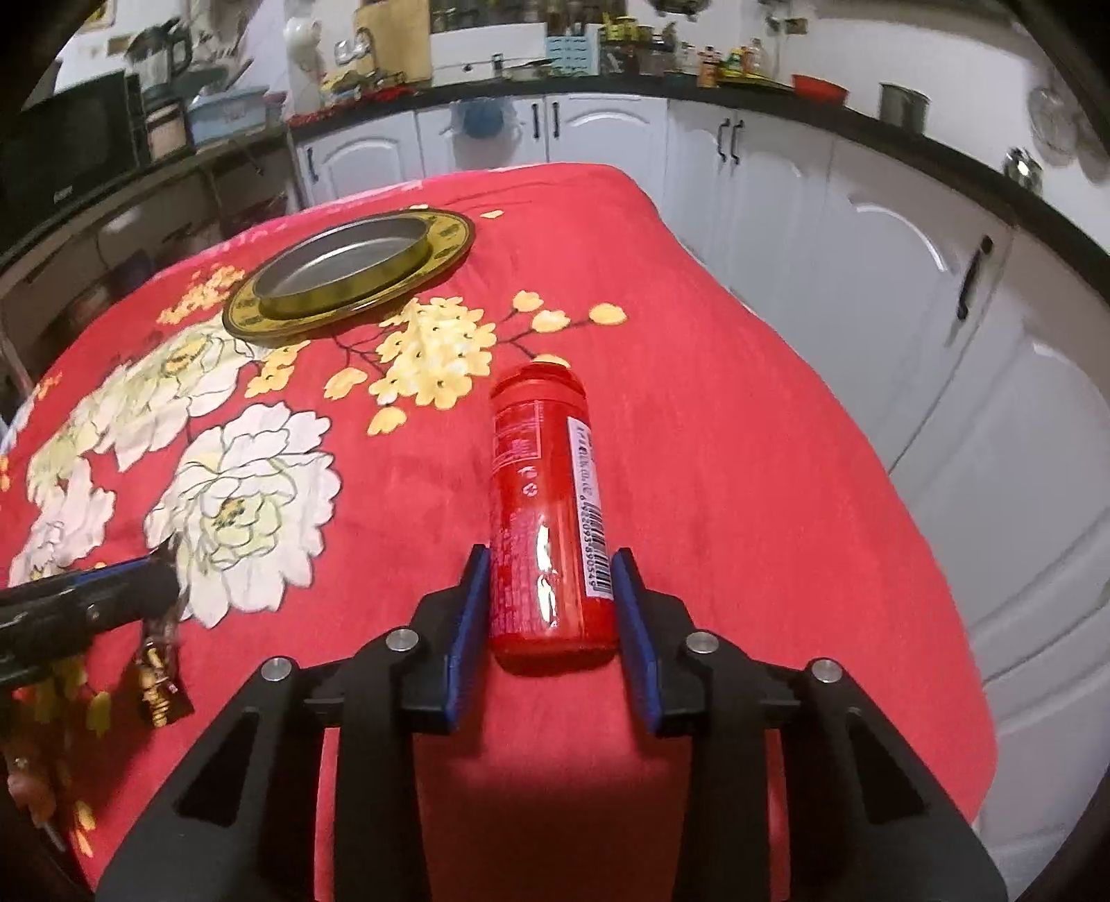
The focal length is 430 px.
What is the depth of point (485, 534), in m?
0.129
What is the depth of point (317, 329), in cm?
21.0
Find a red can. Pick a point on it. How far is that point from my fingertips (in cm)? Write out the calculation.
Where the fingertips would meet: at (555, 573), depth ≈ 12.9 cm
Red can: at (547, 506), depth ≈ 11.4 cm
Ahead = object depth - fingertip depth = 11.4 - 12.9 = -1.5 cm
Right of the fingertips ≈ -0.2 cm
Down from the fingertips ≈ -2.3 cm
Total distance = sqrt(ahead^2 + right^2 + down^2) = sqrt((-1.5)^2 + (-0.2)^2 + (-2.3)^2) = 2.8 cm
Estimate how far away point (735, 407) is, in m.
0.155
